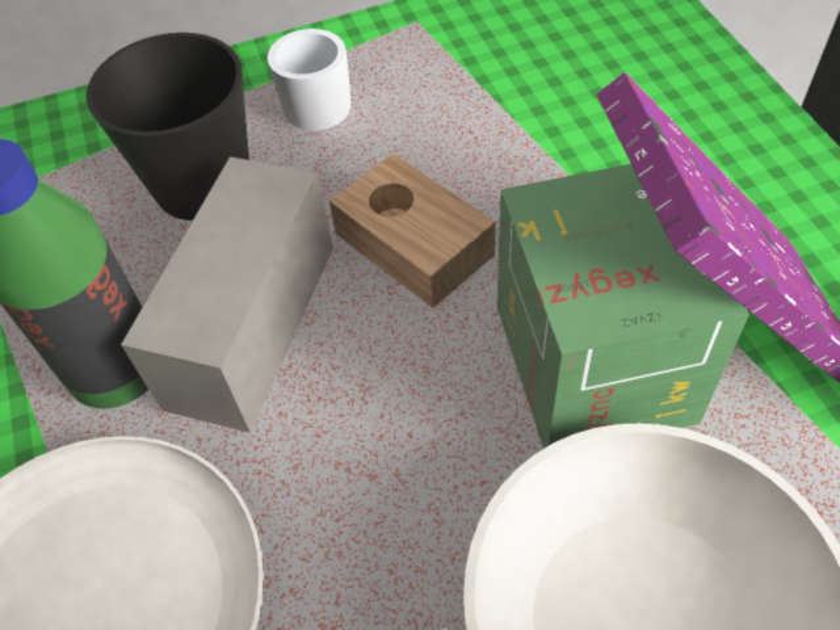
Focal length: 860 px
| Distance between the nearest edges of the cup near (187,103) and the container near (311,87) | 33 mm |
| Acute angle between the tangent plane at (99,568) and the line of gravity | 90 deg |
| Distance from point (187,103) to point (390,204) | 139 mm |
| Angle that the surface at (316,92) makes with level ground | 88 deg |
